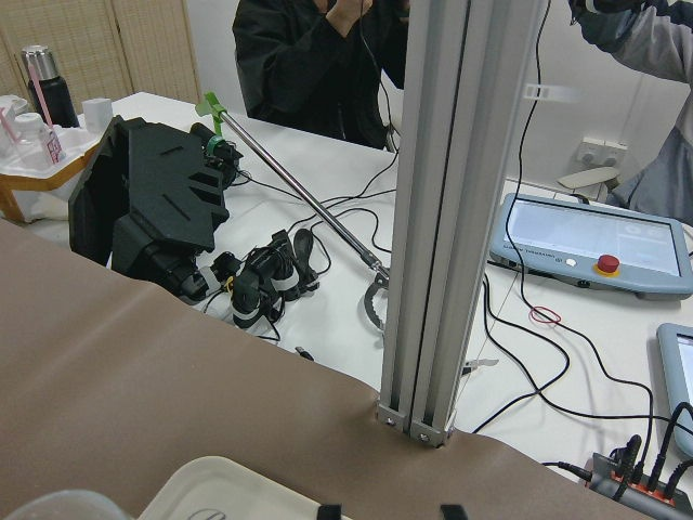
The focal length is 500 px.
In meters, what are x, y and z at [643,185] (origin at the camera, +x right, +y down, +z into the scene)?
(0.666, -0.163, 1.125)

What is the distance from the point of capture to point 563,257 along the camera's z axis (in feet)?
2.622

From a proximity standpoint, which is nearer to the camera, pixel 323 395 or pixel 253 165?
pixel 323 395

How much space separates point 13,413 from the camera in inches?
18.66

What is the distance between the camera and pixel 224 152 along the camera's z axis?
98.5 cm

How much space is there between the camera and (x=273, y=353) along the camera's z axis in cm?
53.4

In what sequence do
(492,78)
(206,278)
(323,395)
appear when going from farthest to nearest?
(206,278)
(323,395)
(492,78)

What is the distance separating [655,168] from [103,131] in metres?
1.177

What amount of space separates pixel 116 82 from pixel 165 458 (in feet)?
6.674

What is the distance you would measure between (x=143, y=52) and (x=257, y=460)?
2160 mm

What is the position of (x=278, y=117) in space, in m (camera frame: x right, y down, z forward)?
(-0.194, -0.396, 1.409)

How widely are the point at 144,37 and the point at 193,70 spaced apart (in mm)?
325

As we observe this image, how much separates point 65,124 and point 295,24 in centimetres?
61.8

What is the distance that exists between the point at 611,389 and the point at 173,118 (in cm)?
117.1

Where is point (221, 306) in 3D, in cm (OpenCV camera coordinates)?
(-18.6, 7.0, 73.7)

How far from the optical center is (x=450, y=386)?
40.1 centimetres

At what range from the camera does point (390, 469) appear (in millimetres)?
429

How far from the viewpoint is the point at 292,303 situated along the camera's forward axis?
753 mm

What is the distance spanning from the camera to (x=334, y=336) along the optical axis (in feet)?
2.295

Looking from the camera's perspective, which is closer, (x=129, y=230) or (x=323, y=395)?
(x=323, y=395)

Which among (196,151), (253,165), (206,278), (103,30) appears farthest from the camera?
(103,30)

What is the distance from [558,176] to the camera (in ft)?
7.405

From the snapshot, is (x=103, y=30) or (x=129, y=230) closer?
(x=129, y=230)
